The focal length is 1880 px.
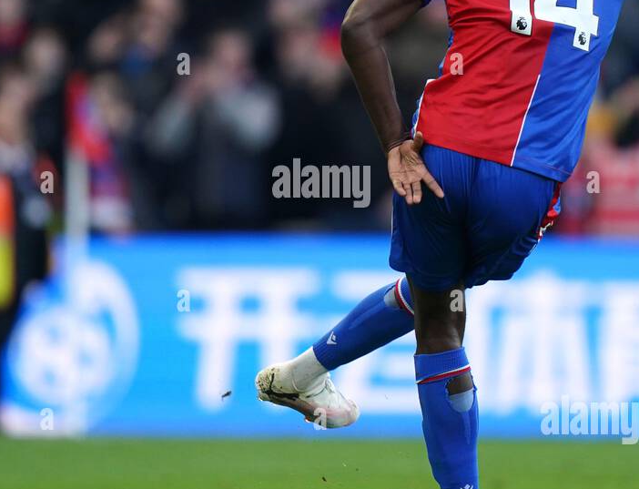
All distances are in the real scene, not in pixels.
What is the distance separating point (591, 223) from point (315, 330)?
2492 millimetres

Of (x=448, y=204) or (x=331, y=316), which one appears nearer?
(x=448, y=204)

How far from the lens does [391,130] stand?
22.6 ft

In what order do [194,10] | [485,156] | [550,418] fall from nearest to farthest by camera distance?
[485,156] < [550,418] < [194,10]

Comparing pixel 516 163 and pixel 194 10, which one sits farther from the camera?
pixel 194 10

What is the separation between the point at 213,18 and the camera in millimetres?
16795

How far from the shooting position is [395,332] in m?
7.76

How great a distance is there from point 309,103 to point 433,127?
8458 mm

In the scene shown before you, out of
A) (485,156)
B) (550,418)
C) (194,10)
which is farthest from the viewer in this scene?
(194,10)

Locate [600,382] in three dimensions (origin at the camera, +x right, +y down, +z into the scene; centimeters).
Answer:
(207, 102, 1384)

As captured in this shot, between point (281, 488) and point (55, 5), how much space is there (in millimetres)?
8187

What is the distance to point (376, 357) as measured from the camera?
14.1 meters

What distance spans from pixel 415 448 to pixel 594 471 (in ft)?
5.39

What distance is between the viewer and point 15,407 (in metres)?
14.6

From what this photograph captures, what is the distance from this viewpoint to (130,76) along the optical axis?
16.2m

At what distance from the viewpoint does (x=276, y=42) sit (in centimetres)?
1650

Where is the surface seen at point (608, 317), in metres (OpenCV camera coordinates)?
(2.17, 0.55, 14.07)

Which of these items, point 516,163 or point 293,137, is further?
point 293,137

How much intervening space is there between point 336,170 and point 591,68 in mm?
8296

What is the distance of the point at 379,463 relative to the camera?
1175cm

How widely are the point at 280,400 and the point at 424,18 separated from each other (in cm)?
840

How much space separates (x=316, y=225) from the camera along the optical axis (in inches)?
638

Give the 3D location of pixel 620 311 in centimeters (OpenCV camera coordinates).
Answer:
(226, 51, 1410)
